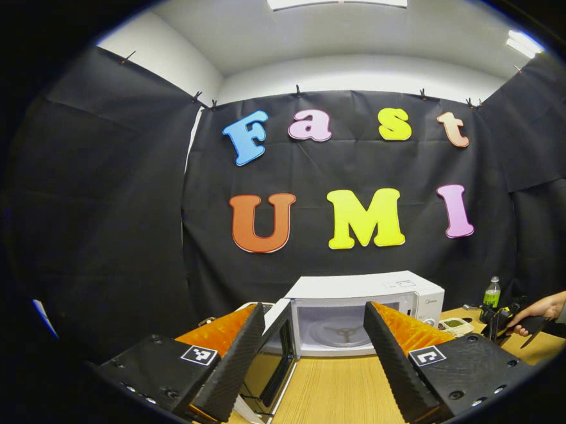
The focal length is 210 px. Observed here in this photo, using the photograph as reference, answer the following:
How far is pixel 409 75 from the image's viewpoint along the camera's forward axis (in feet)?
3.04

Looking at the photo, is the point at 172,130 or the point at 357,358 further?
the point at 172,130

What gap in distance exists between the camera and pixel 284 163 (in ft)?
3.05

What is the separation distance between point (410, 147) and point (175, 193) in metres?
1.15

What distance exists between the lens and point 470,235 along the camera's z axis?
63.4cm

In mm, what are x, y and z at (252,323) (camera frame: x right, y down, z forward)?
(-23, 80, 114)

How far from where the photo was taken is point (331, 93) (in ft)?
3.12

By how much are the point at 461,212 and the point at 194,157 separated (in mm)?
1342

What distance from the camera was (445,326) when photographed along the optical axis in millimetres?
408

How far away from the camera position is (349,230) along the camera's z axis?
81.4 centimetres

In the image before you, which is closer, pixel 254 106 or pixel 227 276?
pixel 227 276

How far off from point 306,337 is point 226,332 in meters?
0.51

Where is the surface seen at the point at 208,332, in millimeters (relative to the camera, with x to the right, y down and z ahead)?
(-47, 77, 94)

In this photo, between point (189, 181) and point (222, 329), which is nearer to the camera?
point (222, 329)

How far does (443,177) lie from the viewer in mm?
725

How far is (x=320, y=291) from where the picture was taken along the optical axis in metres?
0.48

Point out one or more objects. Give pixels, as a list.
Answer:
- microwave (357, 310)

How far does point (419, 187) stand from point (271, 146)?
0.73 m
